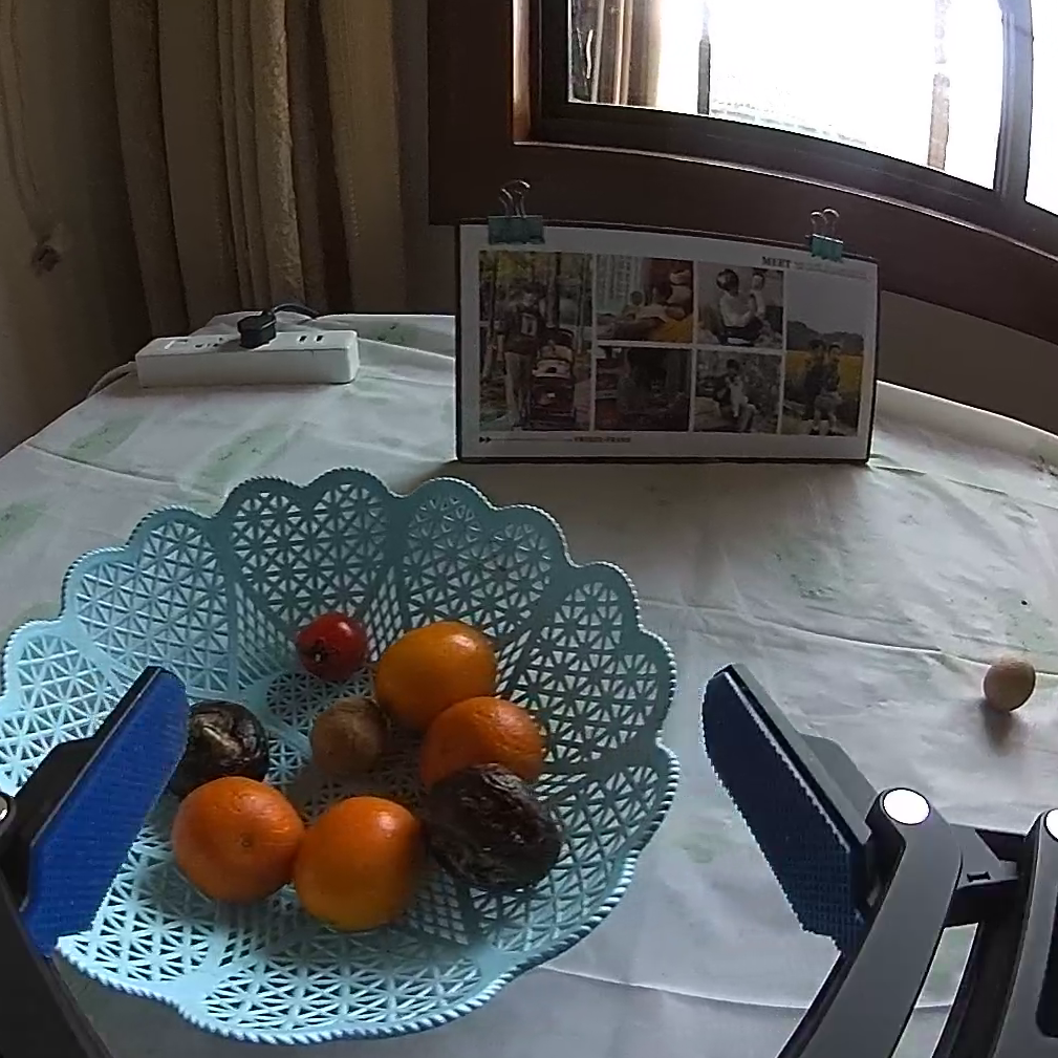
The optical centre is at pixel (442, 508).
**Question:** Relative to the camera, what is the 3D location of the white power strip? Give three values in metres along the axes x forward, y left, z up.
**Answer:** (0.478, 0.150, 0.105)

